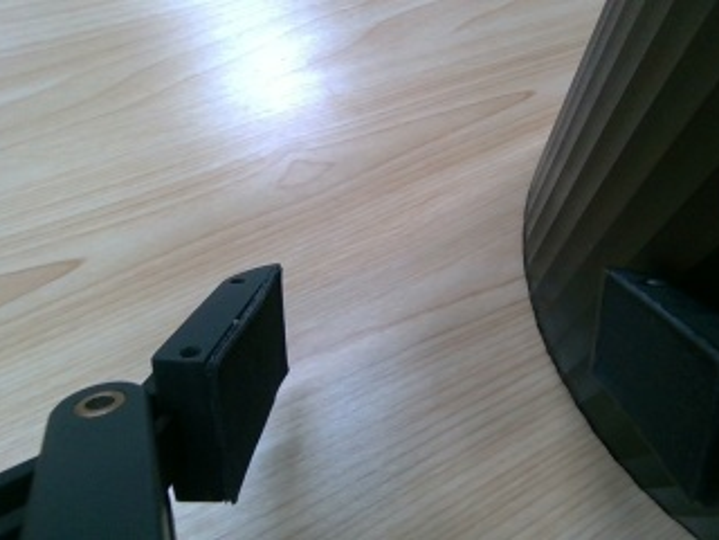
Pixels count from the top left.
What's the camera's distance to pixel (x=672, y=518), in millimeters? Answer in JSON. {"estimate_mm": 112}
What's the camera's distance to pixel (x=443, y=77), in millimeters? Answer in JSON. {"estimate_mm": 198}
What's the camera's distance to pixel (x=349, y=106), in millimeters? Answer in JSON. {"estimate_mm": 188}
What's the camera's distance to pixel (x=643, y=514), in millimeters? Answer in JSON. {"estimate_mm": 118}
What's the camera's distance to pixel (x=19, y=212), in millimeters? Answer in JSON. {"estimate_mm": 160}
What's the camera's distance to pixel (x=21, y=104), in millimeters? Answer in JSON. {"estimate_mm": 182}
